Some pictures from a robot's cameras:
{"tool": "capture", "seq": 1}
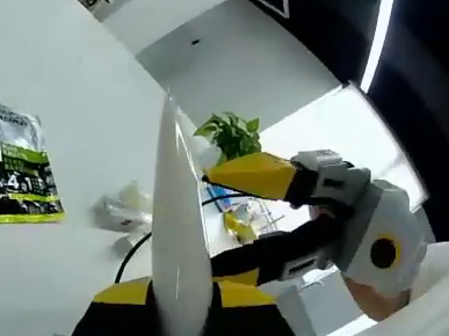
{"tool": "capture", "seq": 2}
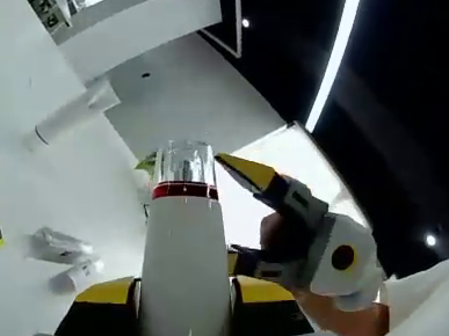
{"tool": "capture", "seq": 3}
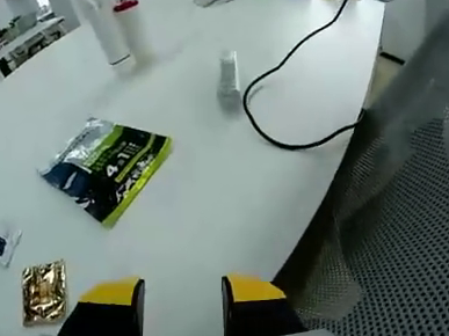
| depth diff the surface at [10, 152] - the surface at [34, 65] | -13 in |
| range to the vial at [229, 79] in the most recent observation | 12 in |
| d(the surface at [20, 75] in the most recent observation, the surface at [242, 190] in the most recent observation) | 36 in |
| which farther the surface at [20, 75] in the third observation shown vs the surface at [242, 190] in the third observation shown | the surface at [20, 75] in the third observation shown |
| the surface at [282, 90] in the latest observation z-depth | 12 in |
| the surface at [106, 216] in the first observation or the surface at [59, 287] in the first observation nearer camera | the surface at [59, 287] in the first observation |
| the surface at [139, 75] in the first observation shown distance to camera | 41 in |
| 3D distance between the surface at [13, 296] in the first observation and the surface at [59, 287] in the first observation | 2 in |
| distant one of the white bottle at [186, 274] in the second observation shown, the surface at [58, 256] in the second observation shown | the surface at [58, 256] in the second observation shown |
